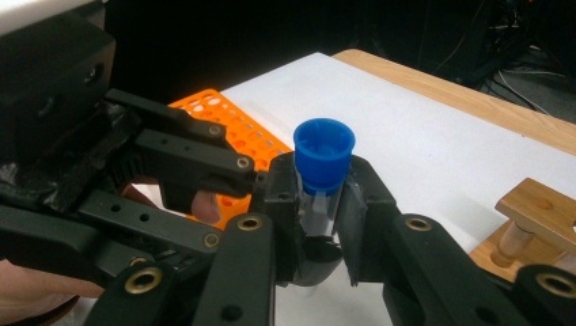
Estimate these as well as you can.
The z-distance from the camera to pixel (220,223) is 254 mm.
Comparing pixel (559,279) and pixel (552,48), the smaller distance from the camera belongs to pixel (559,279).
For pixel (304,33) versus pixel (541,23), the deeper object is pixel (541,23).
In this image, the depth of pixel (67,193) is roughly 95 mm.
Pixel (506,287) is at a depth of 62 mm.
The Euclidean distance from pixel (506,287) to pixel (559,279) measures 10 mm.
